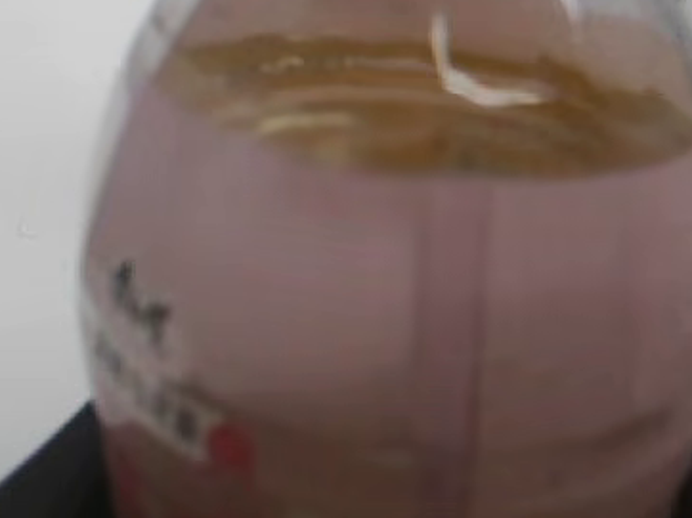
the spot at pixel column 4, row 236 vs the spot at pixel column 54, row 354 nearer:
The spot at pixel column 54, row 354
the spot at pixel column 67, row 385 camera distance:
274 millimetres
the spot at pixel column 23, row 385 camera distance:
271 millimetres
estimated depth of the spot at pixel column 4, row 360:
279 millimetres
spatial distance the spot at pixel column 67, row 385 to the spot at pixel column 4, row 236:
83 millimetres
